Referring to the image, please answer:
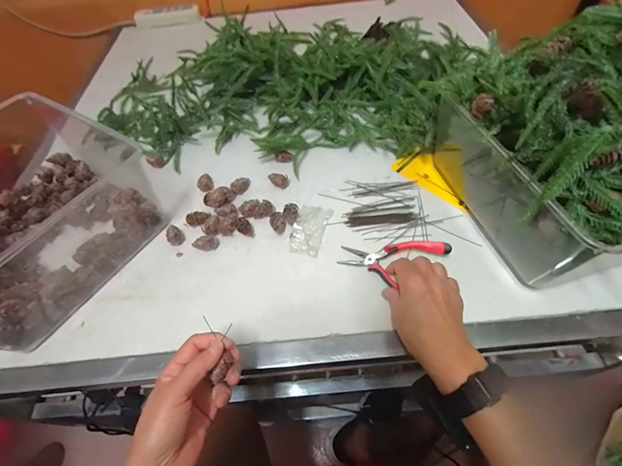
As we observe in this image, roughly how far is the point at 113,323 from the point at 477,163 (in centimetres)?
60.0

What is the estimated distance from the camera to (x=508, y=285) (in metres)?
0.415

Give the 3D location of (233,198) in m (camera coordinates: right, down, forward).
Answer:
(-0.130, -0.058, 0.534)

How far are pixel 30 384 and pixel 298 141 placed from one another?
0.508 m

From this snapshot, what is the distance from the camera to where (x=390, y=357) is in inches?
15.05

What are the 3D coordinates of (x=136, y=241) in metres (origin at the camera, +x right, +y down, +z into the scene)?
(-0.262, 0.013, 0.474)

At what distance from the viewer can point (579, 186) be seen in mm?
296

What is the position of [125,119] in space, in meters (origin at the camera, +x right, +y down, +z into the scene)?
(-0.384, -0.235, 0.655)

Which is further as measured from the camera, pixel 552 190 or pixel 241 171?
pixel 241 171

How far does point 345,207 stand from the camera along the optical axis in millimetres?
511

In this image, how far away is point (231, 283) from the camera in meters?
0.452

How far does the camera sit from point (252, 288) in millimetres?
448

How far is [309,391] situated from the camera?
0.563 metres

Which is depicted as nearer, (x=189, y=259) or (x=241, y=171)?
(x=189, y=259)

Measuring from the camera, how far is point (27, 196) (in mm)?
538

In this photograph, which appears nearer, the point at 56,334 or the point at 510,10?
the point at 56,334

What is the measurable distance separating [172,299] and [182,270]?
5.0 cm

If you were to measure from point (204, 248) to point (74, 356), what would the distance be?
0.209 meters

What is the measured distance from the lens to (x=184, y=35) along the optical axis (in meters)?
0.987

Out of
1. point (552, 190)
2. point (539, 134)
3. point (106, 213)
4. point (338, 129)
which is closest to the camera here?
point (552, 190)

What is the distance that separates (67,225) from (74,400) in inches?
12.73

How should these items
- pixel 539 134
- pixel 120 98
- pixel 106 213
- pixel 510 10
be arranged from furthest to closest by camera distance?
pixel 510 10 → pixel 120 98 → pixel 106 213 → pixel 539 134

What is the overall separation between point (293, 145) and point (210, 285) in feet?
0.931
